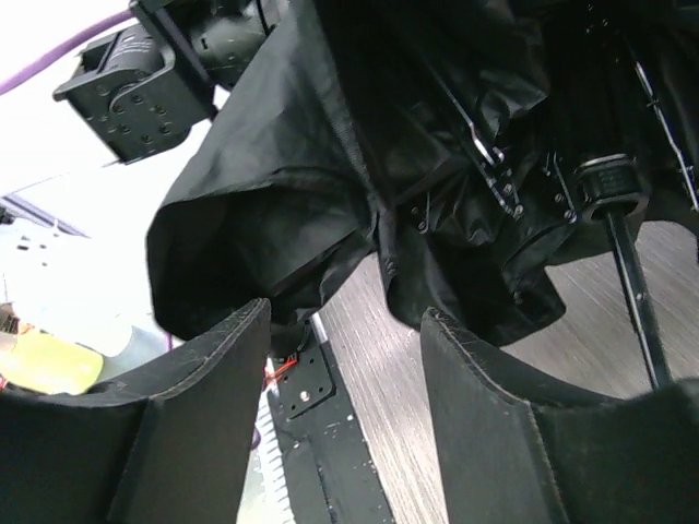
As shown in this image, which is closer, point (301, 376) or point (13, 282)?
point (13, 282)

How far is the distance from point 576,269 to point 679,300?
0.085 meters

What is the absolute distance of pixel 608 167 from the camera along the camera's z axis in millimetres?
152

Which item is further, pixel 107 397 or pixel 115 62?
pixel 115 62

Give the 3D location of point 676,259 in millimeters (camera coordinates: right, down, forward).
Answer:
(286, -2, 372)

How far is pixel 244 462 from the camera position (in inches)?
4.55

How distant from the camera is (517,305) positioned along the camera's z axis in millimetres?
218

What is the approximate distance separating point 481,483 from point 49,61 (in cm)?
32.5

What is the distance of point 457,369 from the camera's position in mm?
99

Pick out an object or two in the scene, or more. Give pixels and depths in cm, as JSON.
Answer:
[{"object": "shaft", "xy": [634, 295], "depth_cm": 13.9}]

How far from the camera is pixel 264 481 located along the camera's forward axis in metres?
0.471

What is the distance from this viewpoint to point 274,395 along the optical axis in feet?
1.714

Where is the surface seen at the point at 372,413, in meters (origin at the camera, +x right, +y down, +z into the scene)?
(0.023, 0.159, 0.448)

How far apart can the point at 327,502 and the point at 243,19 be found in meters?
0.418

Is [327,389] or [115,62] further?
[327,389]

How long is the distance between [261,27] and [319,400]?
379mm

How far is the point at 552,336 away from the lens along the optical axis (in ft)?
1.292

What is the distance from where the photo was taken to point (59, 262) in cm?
37.6
